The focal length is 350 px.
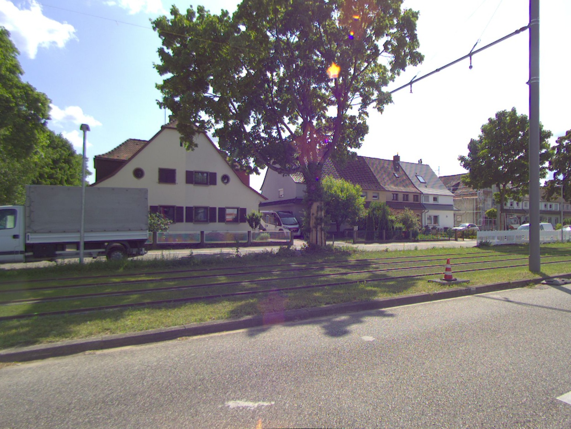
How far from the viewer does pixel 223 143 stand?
17.1 m

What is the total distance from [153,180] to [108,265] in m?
16.6

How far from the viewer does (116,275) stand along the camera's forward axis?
1015 centimetres

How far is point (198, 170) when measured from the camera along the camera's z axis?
2922 cm

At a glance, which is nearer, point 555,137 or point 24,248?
point 24,248

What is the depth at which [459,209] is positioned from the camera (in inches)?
2122

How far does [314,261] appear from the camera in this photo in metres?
13.4

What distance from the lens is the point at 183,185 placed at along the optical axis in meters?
28.2

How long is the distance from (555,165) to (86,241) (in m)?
41.9

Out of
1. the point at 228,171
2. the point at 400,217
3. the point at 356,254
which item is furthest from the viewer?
the point at 400,217

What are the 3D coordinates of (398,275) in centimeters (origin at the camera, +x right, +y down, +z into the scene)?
(320, 165, 977)

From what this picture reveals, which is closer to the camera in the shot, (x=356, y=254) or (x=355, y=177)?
(x=356, y=254)

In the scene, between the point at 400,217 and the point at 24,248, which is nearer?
the point at 24,248

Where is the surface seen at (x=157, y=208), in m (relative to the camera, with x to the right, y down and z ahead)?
(-9.72, -0.42, 27.53)

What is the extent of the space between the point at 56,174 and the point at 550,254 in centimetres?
4230

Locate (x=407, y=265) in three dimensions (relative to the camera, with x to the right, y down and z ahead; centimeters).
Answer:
(431, 172, 1212)

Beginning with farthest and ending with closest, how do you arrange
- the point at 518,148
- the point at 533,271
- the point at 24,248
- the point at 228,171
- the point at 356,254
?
the point at 228,171
the point at 518,148
the point at 356,254
the point at 24,248
the point at 533,271

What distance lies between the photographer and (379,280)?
29.2 feet

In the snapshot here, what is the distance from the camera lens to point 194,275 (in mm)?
10052

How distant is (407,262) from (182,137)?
38.7ft

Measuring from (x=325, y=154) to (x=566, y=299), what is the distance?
42.7ft

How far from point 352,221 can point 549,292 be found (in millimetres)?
27933

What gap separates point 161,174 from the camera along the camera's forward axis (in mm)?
27497
